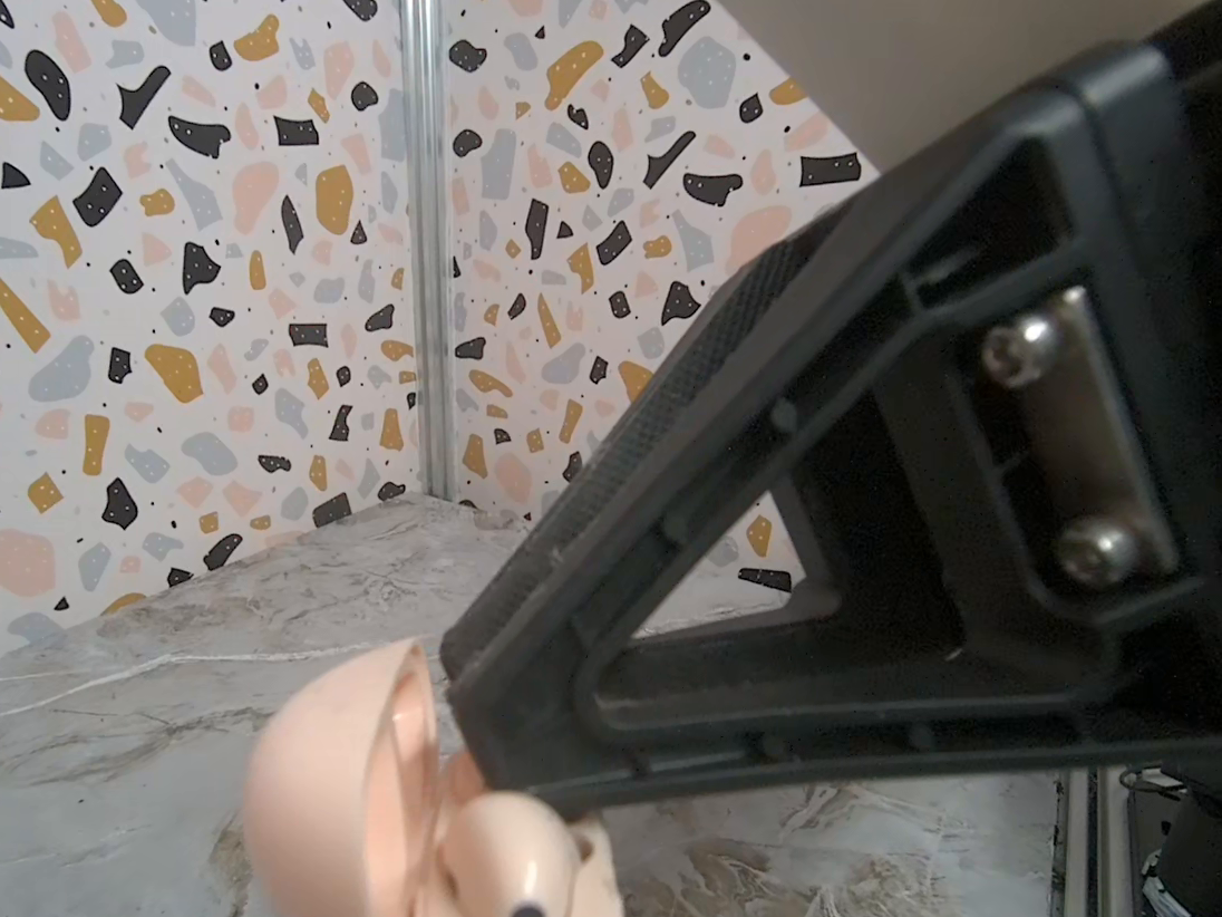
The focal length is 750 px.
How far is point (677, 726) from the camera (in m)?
0.086
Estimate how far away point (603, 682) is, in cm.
9.3
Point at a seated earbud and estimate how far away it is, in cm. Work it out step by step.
Location: (510, 859)
Edges: (454, 897), (576, 846)
Apparent size = sqrt((576 - 454)**2 + (897 - 846)**2) = 132 px
Actual size ~ 1.3 cm
Depth = focal length * actual size / apparent size = 750 * 1.3 / 132 = 7.4 cm
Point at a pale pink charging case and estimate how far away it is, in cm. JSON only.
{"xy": [354, 799], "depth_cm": 7.1}
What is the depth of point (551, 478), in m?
0.944
